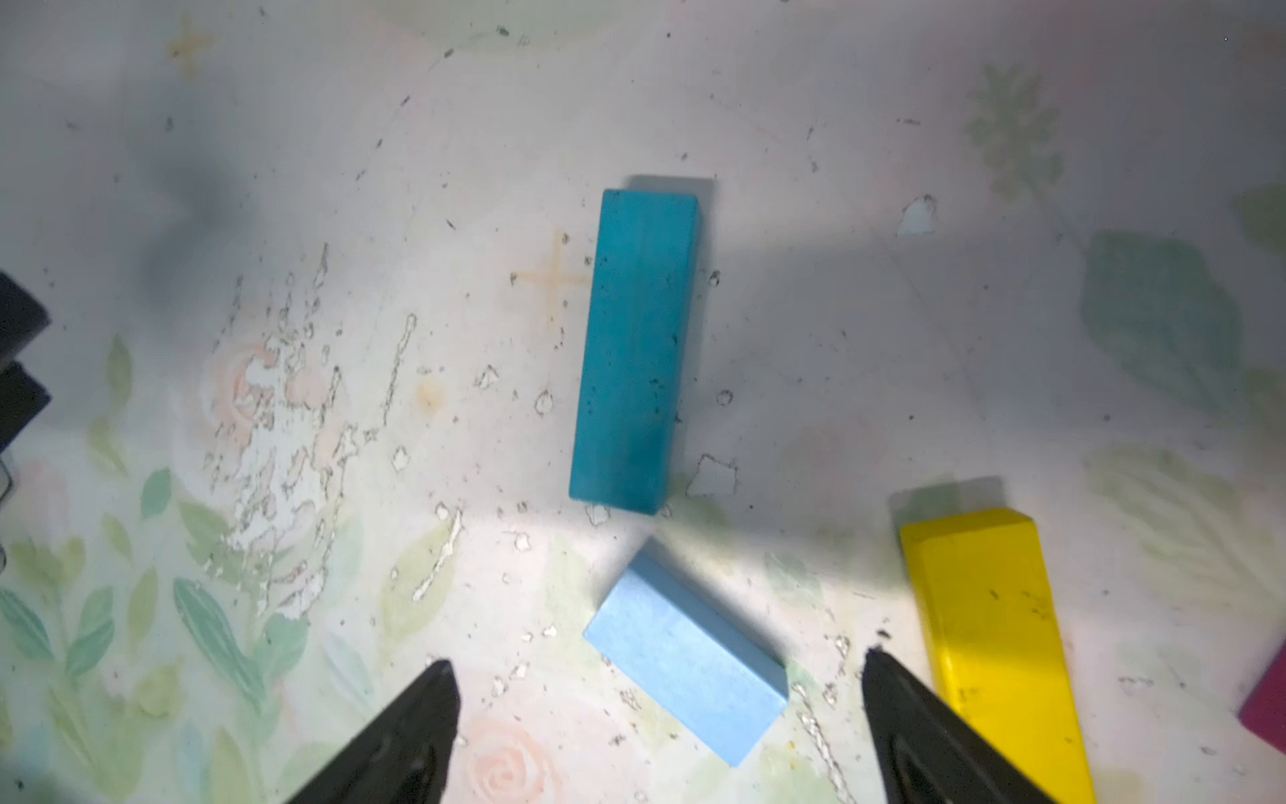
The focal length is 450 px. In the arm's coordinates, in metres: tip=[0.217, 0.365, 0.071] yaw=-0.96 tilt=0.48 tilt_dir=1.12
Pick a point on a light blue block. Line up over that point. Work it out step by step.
Light blue block: at (684, 661)
Where the gripper would land: (701, 564)
Offset right in the picture ≈ -0.004 m
Offset up in the picture ≈ -0.024 m
Picture right, in the arm's axes = (cos(yaw), sin(yaw)) = (cos(-0.96), sin(-0.96)) = (0.574, -0.819)
Picture up, in the arm's axes = (-sin(yaw), cos(yaw)) = (0.819, 0.574)
Move = offset right · picture right + offset up · picture up = -0.004 · (0.574, -0.819) + (-0.024) · (0.819, 0.574) = (-0.022, -0.011) m
New position = tip + move = (0.217, 0.365) + (-0.022, -0.011) = (0.195, 0.354) m
Distance to move = √((-0.022)² + (-0.011)²) = 0.025 m
Lined up before the move (within 0.02 m)? 0.025 ≥ 0.02, so no
